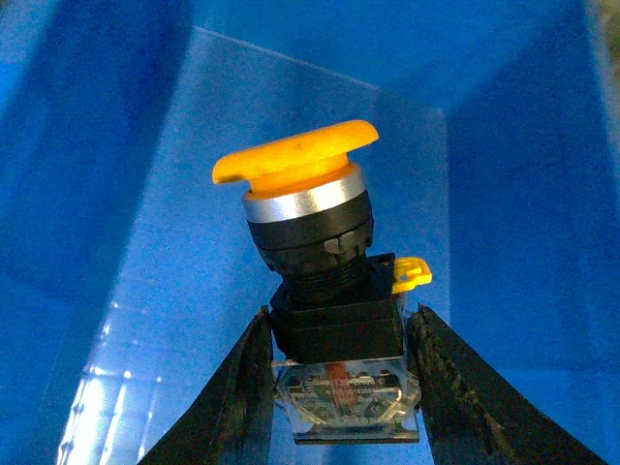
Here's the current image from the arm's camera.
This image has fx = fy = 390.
line length the spot at (148, 424) to the yellow-capped button located at (299, 195): 0.229 metres
the yellow-capped button located at (299, 195) camera range: 0.077 metres
camera-to-spot at (288, 354) distance: 0.090 metres
depth of the spot at (268, 247): 0.084 metres
dist the spot at (268, 247) to the spot at (139, 419): 0.217 metres
